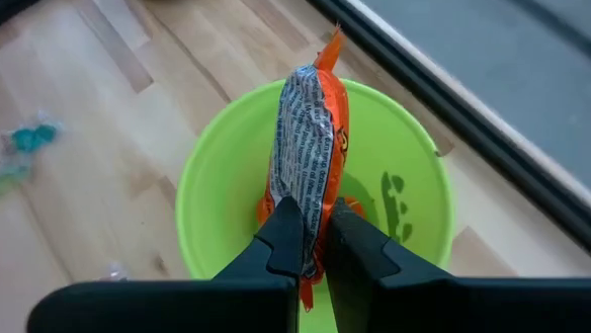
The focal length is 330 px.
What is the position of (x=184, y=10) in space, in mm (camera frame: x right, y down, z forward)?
(-127, -179, 369)

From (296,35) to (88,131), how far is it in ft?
0.777

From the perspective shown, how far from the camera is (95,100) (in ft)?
1.121

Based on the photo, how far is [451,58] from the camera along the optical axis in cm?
125.5

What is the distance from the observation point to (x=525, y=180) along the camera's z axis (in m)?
0.269

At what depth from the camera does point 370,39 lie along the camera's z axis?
12.50 inches

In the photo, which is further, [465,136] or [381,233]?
[465,136]

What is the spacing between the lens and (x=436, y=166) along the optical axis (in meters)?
0.175

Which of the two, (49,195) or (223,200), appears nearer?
(223,200)

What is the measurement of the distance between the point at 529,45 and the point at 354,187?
137.5 cm

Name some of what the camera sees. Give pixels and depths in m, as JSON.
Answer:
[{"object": "thin orange-and-silver packet", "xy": [310, 161], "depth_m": 0.093}]

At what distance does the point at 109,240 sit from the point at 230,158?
0.531ft

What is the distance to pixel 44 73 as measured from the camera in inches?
14.11

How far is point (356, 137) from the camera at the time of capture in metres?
0.235

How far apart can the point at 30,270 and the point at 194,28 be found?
28.7cm

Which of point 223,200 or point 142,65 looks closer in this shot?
point 223,200

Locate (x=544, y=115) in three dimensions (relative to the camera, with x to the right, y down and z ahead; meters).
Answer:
(0.878, -0.178, 1.160)

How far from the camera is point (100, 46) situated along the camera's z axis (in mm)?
364
